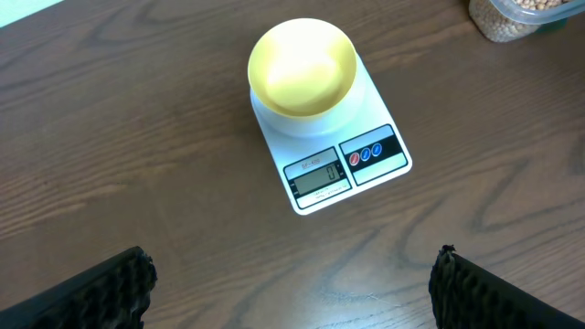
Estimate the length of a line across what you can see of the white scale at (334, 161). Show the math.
True size ≈ 15.0 cm
Edges: (272, 155), (387, 109)
Size in the image = √((387 - 272)² + (155 - 109)²) = 124 px
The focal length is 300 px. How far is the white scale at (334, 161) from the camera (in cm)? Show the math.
Depth = focal length · true size / size in the image = 300 · 15.0 / 124 = 36.3 cm
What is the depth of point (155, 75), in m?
0.433
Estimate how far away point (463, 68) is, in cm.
39.0
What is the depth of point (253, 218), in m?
0.369
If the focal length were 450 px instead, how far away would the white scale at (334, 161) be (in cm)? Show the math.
Depth = focal length · true size / size in the image = 450 · 15.0 / 124 = 54.4 cm
